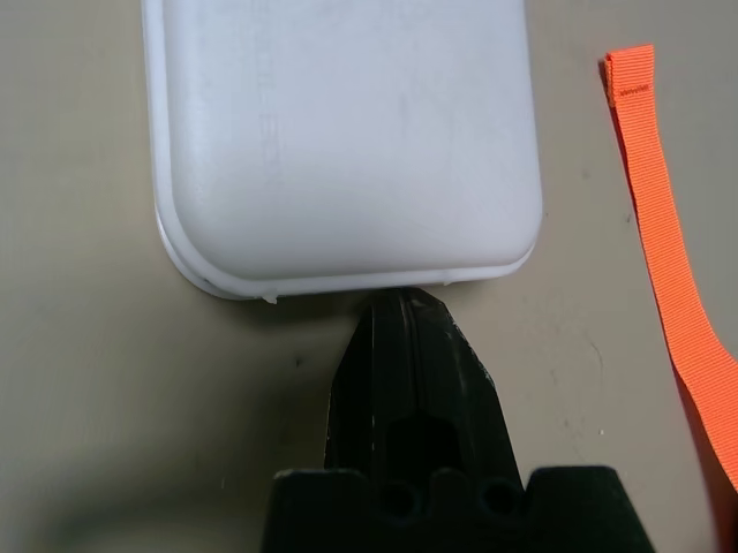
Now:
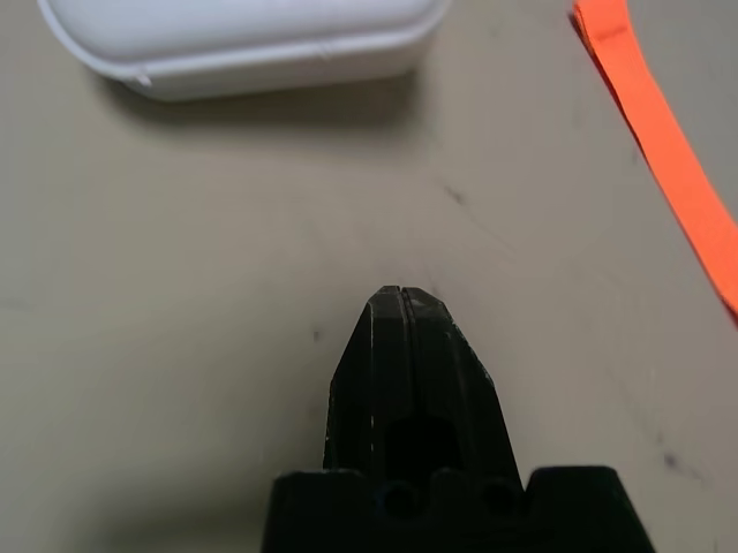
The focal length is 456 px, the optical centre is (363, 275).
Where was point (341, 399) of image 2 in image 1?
on the gripper
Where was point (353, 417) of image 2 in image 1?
on the gripper
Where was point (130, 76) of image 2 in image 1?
moved
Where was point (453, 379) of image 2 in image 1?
on the gripper
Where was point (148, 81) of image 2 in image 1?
moved
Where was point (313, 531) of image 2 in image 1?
on the gripper
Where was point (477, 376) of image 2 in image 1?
on the gripper
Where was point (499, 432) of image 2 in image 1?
on the gripper
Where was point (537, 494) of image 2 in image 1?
on the gripper
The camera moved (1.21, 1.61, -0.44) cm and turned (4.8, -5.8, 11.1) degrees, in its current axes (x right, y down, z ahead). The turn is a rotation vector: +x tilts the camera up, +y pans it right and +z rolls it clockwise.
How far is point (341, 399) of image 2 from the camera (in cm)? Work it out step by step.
Match in image 1: it moves with the camera, so can't triangulate
Depth by eye ≈ 8.6 cm
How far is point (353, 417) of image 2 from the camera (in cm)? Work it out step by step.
Match in image 1: it moves with the camera, so can't triangulate
Depth by eye ≈ 8.1 cm
